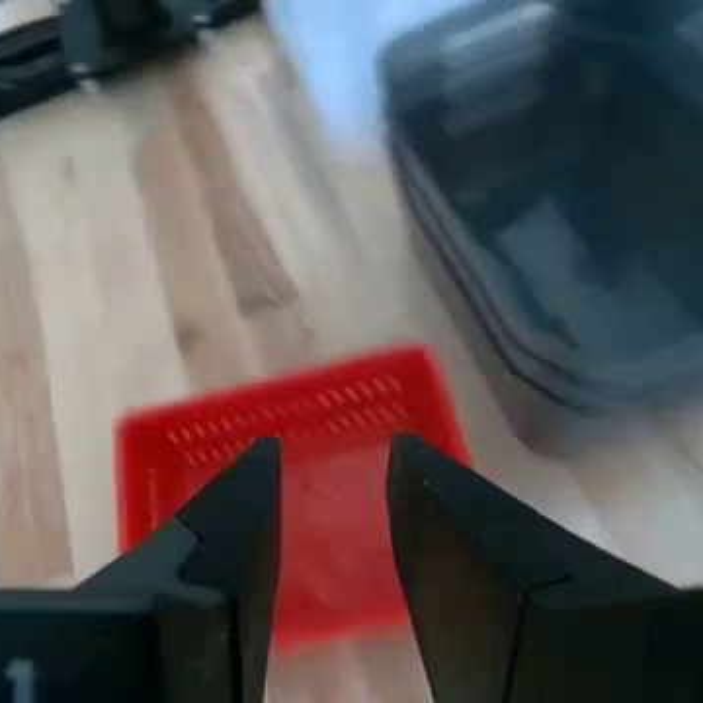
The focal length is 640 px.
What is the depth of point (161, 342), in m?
0.412
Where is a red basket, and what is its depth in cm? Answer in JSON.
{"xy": [334, 409], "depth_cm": 32.1}
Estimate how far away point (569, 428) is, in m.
0.275
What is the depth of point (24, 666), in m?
0.034
